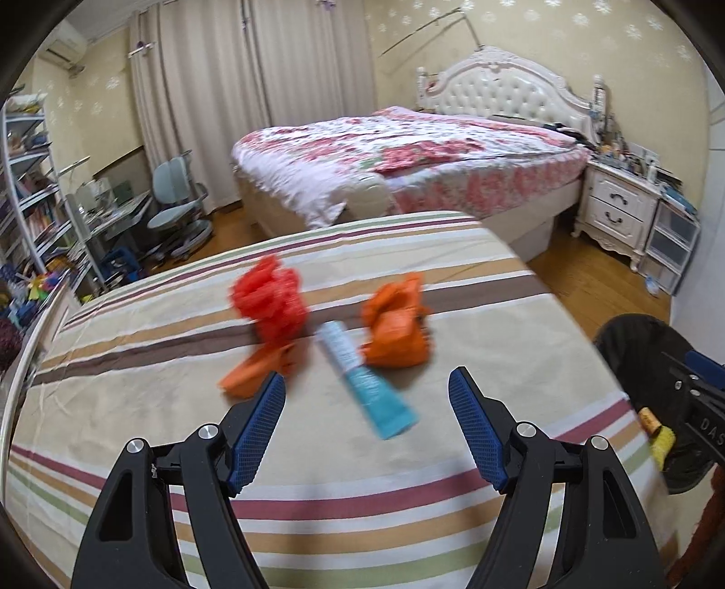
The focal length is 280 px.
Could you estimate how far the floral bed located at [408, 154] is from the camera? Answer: 65.3 centimeters or so.
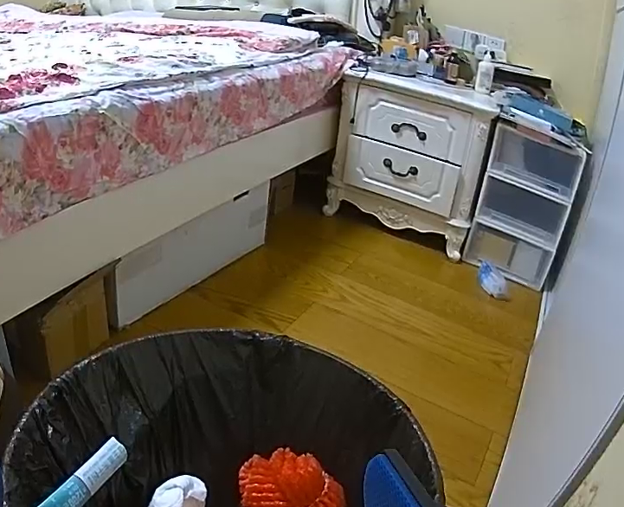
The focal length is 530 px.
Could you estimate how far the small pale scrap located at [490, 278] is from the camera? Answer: 172.6 centimeters or so.
